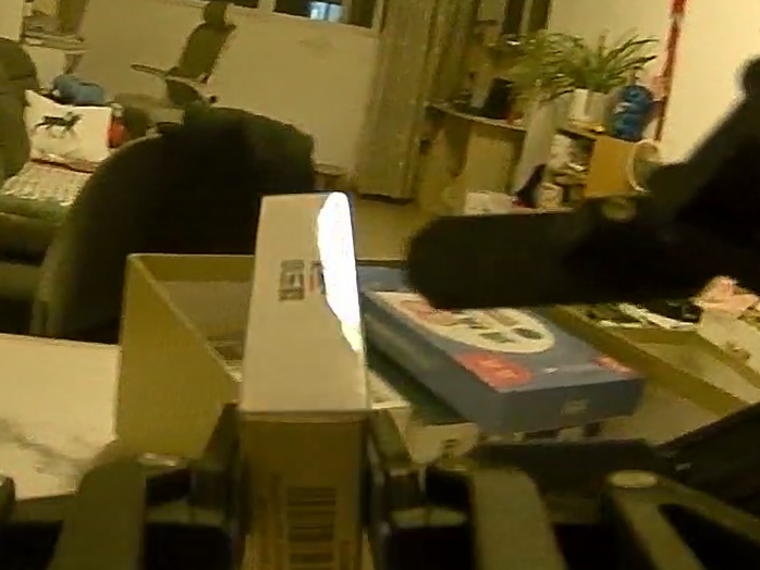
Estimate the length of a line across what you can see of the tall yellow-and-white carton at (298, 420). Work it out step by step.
Real size ≈ 1.8 cm
Endpoints: (241, 420), (366, 420)
Size in the image = 366 − 241 = 125 px
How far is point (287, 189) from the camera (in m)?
1.088
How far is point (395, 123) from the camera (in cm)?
523.1
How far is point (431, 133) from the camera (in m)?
5.243
